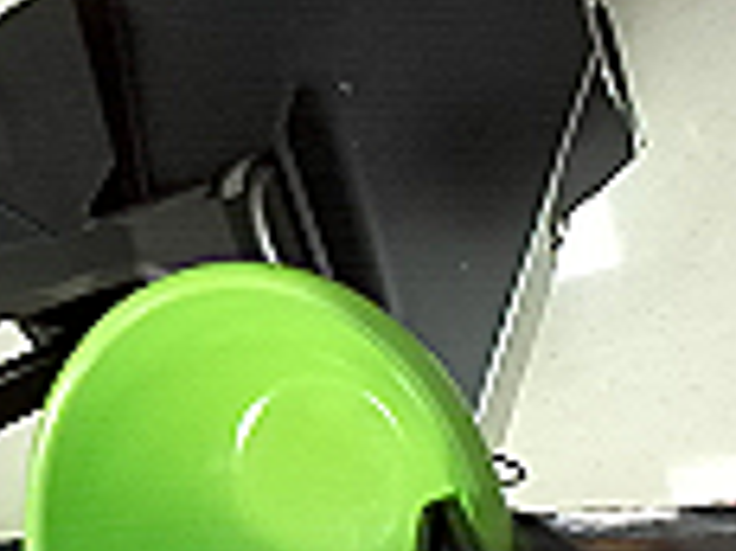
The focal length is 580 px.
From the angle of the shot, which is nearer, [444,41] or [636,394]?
[444,41]

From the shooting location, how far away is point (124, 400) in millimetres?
172

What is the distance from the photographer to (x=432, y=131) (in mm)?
421

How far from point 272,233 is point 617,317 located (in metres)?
0.495

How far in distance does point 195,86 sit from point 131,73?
0.267 feet

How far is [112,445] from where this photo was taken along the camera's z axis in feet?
0.561

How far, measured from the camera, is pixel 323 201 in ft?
1.441

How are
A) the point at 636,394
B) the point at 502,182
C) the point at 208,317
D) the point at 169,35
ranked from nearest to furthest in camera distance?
the point at 208,317 < the point at 502,182 < the point at 169,35 < the point at 636,394

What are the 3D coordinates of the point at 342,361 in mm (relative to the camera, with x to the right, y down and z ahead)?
(-7, 25, 170)

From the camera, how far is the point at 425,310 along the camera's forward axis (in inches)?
16.88

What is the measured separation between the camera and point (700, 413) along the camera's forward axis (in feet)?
2.289

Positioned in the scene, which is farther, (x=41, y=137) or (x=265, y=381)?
(x=41, y=137)

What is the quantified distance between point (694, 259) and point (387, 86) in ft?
1.480

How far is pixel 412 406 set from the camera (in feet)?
0.522

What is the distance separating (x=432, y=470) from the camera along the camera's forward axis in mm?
163

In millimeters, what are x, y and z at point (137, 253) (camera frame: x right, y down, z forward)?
(-143, -14, 364)

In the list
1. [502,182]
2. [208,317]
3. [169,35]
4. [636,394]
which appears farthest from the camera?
[636,394]

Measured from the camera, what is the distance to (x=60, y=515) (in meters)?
0.162

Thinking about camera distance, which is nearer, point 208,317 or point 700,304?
point 208,317

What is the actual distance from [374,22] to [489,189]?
0.154 meters

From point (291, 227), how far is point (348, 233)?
49 mm

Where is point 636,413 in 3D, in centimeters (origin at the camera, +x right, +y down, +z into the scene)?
(33.9, 17.4, 72.3)

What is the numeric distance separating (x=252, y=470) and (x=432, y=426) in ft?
0.220
